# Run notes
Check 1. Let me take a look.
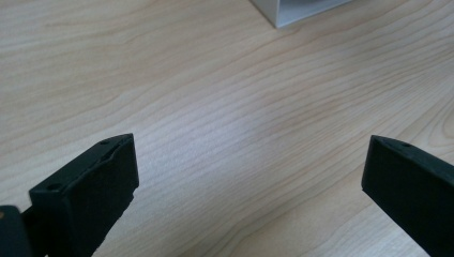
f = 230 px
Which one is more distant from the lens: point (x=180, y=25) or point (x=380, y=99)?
Point (x=180, y=25).
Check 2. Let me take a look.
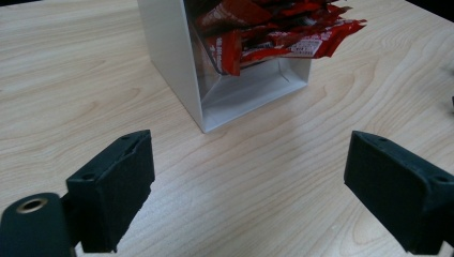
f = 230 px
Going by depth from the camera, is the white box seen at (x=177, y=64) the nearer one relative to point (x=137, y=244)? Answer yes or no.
No.
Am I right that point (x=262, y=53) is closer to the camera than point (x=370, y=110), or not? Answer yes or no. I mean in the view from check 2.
Yes.
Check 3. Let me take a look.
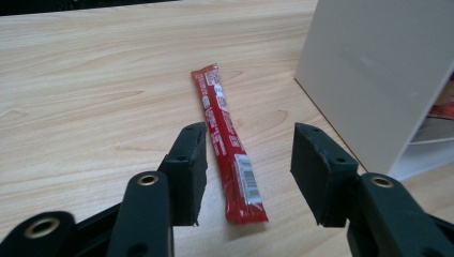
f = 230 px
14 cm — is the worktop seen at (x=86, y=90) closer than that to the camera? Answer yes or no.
No.
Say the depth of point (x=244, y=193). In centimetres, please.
14.1 cm.
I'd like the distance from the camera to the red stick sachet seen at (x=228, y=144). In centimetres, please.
16.3 cm.
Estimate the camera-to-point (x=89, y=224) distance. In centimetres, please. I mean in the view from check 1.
6.1 cm.
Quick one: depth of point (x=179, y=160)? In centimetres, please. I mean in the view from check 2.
19.7 cm.
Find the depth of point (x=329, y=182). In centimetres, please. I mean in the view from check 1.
14.0 cm.
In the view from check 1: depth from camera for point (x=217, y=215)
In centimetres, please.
12.9 cm.
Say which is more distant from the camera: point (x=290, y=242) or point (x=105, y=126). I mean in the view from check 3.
Point (x=105, y=126).
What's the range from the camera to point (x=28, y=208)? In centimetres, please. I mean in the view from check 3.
14.3 cm.
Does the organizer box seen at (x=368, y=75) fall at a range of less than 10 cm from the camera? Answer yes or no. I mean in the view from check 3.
No.
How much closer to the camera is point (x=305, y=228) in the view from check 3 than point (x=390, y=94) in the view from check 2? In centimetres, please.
12.6 cm.
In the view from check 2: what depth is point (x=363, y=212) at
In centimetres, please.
18.2 cm.
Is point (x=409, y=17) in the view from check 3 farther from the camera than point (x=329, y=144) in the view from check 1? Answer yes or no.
No.
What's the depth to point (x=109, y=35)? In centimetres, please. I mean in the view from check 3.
26.5 cm.
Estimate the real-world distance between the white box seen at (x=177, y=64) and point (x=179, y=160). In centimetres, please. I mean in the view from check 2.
8.2 cm.
